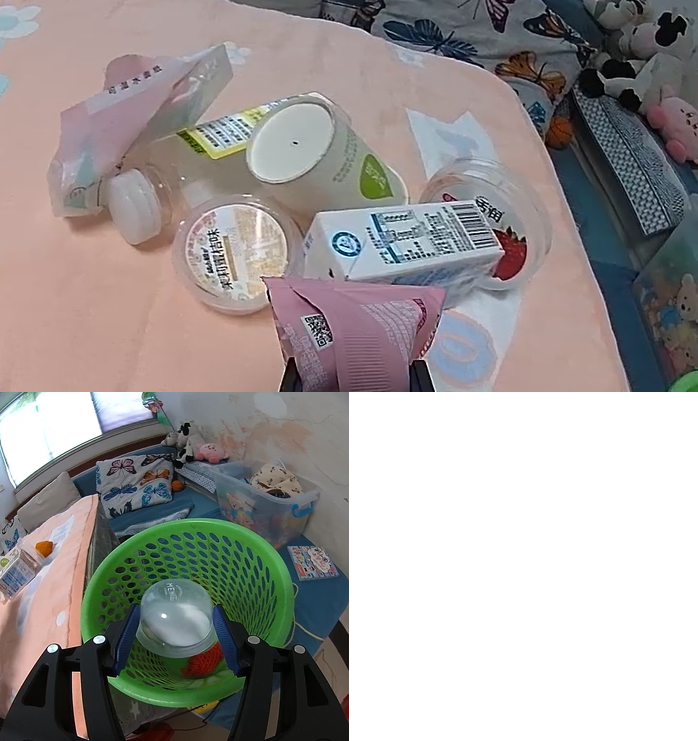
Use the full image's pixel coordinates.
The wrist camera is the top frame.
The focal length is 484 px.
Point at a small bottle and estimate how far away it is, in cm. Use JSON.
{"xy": [133, 197], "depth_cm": 23.4}
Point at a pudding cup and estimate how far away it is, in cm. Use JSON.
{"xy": [235, 252], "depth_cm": 25.5}
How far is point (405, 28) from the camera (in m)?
1.077
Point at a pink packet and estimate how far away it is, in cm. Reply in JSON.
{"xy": [133, 111], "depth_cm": 21.8}
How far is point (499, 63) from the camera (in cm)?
110.7
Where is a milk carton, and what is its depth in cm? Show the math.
Position in the image: (405, 241)
Opposite edges: (302, 264), (501, 247)
Apparent size = √((501 - 302)² + (264 - 247)²) = 200 px
Physical size ≈ 11.2 cm
Depth = focal length × physical size / apparent size = 484 × 11.2 / 200 = 27.1 cm
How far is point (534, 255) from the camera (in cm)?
28.7
